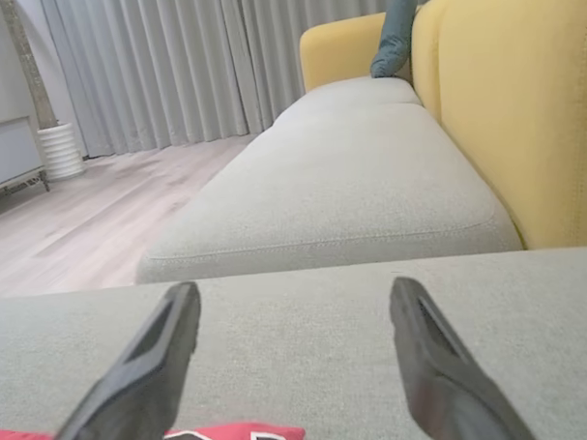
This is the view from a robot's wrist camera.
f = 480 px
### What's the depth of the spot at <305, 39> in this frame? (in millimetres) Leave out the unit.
2897

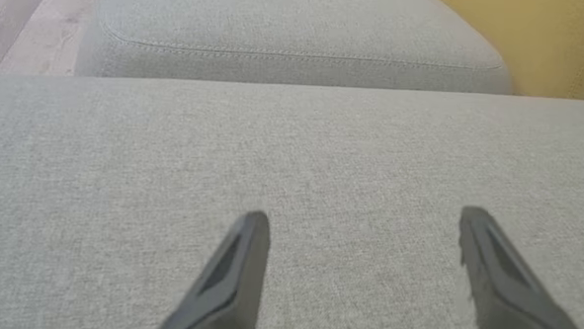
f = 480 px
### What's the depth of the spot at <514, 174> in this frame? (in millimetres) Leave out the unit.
306

